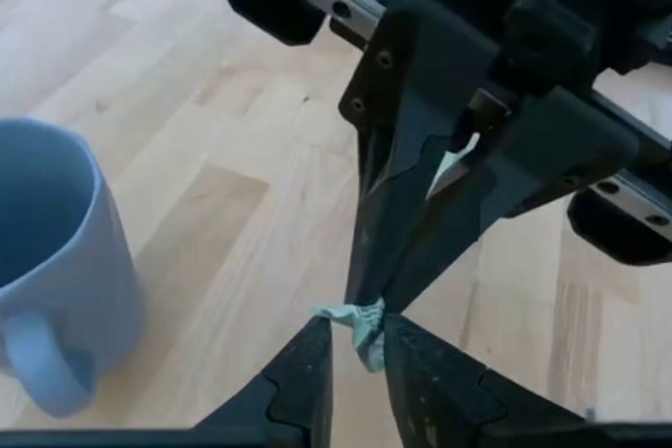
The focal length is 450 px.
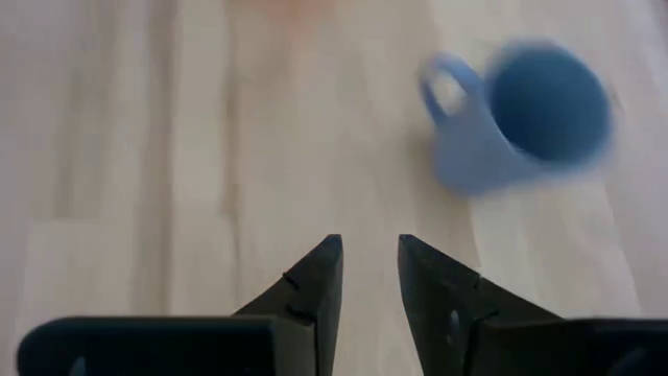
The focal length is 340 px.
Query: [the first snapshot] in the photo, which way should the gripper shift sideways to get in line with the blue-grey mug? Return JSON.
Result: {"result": "left"}
